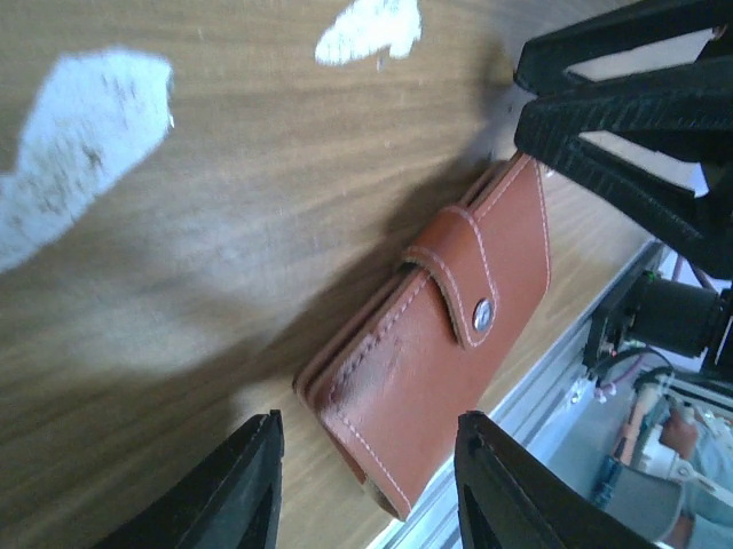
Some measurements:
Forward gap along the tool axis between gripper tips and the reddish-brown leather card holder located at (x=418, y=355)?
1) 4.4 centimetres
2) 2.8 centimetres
2) 2.8 centimetres
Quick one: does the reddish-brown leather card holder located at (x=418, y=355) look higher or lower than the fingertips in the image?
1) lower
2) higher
2) higher
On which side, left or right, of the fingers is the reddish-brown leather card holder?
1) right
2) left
1) right
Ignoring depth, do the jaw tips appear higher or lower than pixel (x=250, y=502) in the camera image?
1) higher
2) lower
1) higher
